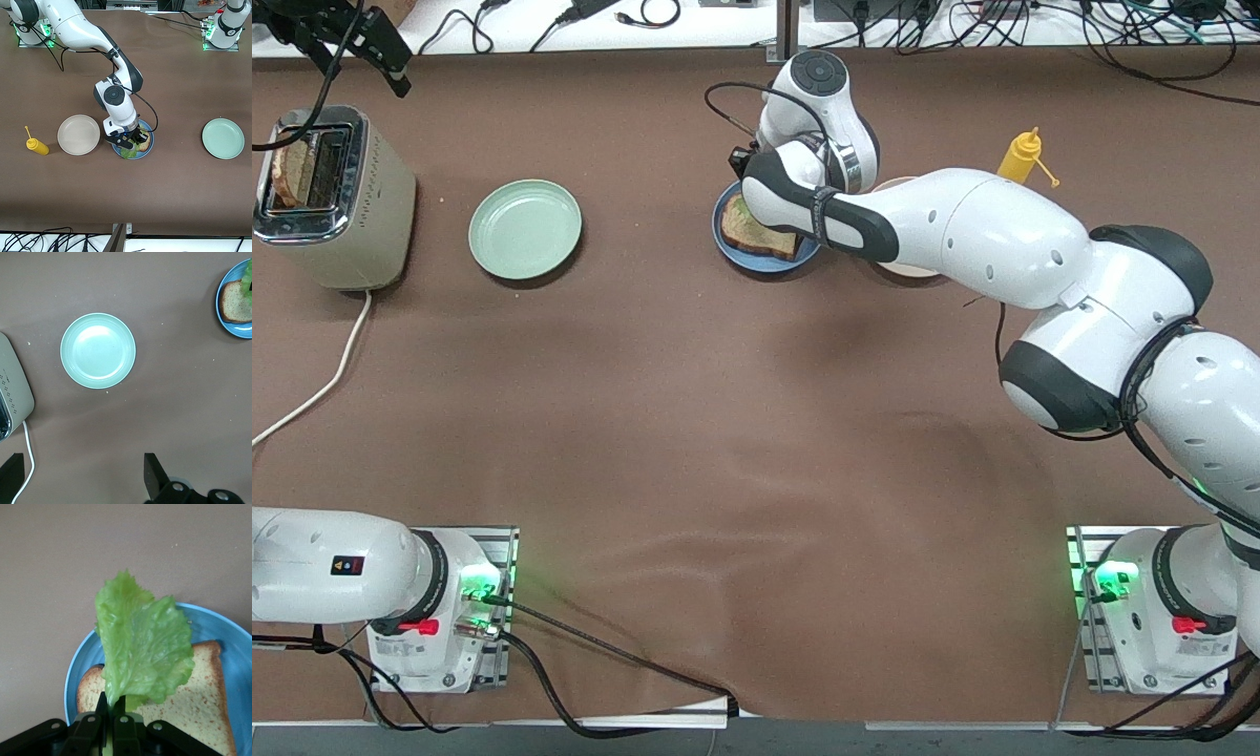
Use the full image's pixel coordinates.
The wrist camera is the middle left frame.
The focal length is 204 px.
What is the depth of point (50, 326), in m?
0.545
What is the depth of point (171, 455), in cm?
61.4
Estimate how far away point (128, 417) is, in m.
0.592
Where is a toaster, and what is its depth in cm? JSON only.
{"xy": [2, 372], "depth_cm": 42.9}
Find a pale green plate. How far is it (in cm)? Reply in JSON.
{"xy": [97, 350], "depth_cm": 55.1}
